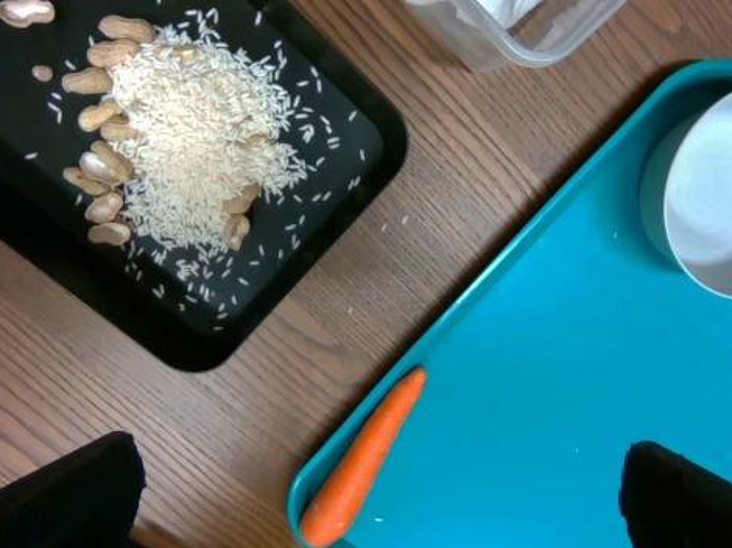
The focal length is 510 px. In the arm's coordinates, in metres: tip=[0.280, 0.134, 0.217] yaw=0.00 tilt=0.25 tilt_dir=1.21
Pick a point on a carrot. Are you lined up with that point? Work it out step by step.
Carrot: pixel (330, 512)
Where the gripper would land: (348, 256)
Gap right in the picture ≈ -0.012 m
Gap up in the picture ≈ -0.160 m
Picture right, in the arm's axes = (cos(yaw), sin(yaw)) = (cos(0.00), sin(0.00)) = (1.000, 0.000)
Picture up, in the arm's axes = (-sin(yaw), cos(yaw)) = (0.000, 1.000)
Move = gap right * picture right + gap up * picture up = -0.012 * (1.000, 0.000) + (-0.160) * (0.000, 1.000) = (-0.012, -0.160) m
Goal = tip + move = (0.280, 0.134) + (-0.012, -0.160) = (0.268, -0.026) m
Length of the move = sqrt((-0.012)^2 + (-0.160)^2) = 0.160 m
Lined up (within 0.02 m)? 0.160 >= 0.02, so no
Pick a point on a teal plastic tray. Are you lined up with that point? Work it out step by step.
Teal plastic tray: pixel (584, 355)
Where the gripper would land: (348, 256)
Gap right in the picture ≈ 0.158 m
Gap up in the picture ≈ -0.067 m
Picture right, in the arm's axes = (cos(yaw), sin(yaw)) = (cos(0.00), sin(0.00)) = (1.000, 0.000)
Picture up, in the arm's axes = (-sin(yaw), cos(yaw)) = (0.000, 1.000)
Move = gap right * picture right + gap up * picture up = 0.158 * (1.000, 0.000) + (-0.067) * (0.000, 1.000) = (0.158, -0.067) m
Goal = tip + move = (0.280, 0.134) + (0.158, -0.067) = (0.438, 0.067) m
Length of the move = sqrt(0.158^2 + (-0.067)^2) = 0.172 m
Lined up (within 0.02 m)? 0.172 >= 0.02, so no
